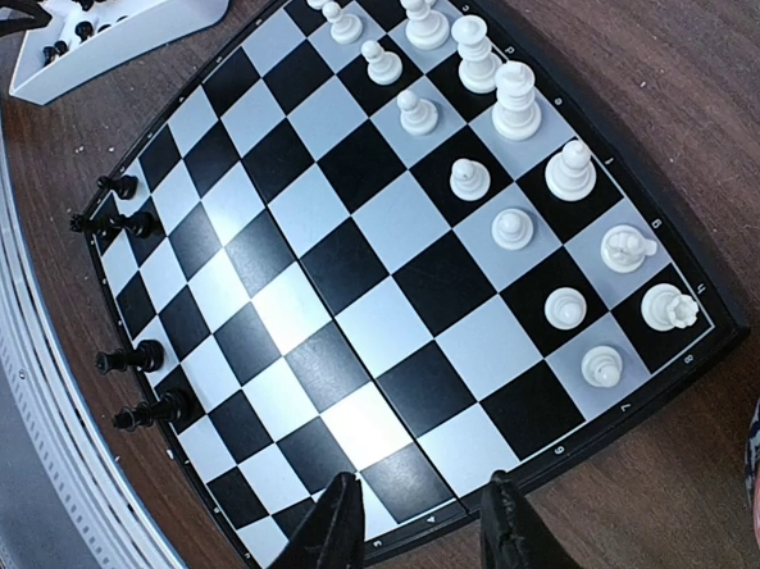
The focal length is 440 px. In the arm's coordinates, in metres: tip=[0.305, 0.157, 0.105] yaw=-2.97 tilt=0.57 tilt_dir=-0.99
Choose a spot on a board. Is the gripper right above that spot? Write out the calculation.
Board: at (337, 309)
Going straight down, the gripper lands at: (469, 413)
Error right in the picture ~ -0.055 m
Error up in the picture ~ 0.043 m
Picture right, in the arm's axes = (cos(yaw), sin(yaw)) = (cos(-2.97), sin(-2.97)) = (-0.985, -0.171)
Picture up, in the arm's axes = (-sin(yaw), cos(yaw)) = (0.171, -0.985)
Move = error right * picture right + error up * picture up = -0.055 * (-0.985, -0.171) + 0.043 * (0.171, -0.985) = (0.062, -0.033) m
New position = tip + move = (0.305, 0.157) + (0.062, -0.033) = (0.367, 0.124) m
Length of the move = sqrt(0.062**2 + (-0.033)**2) = 0.070 m
Lined up (within 0.02 m)? 0.070 >= 0.02, so no
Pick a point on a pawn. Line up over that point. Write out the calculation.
Pawn: at (421, 114)
Going straight down, the gripper lands at: (469, 413)
Error right in the picture ~ -0.015 m
Error up in the picture ~ 0.121 m
Picture right, in the arm's axes = (cos(yaw), sin(yaw)) = (cos(-2.97), sin(-2.97)) = (-0.985, -0.171)
Picture up, in the arm's axes = (-sin(yaw), cos(yaw)) = (0.171, -0.985)
Move = error right * picture right + error up * picture up = -0.015 * (-0.985, -0.171) + 0.121 * (0.171, -0.985) = (0.035, -0.117) m
New position = tip + move = (0.305, 0.157) + (0.035, -0.117) = (0.340, 0.040) m
Length of the move = sqrt(0.035**2 + (-0.117)**2) = 0.122 m
Lined up before the move (within 0.02 m)? 0.122 >= 0.02, so no
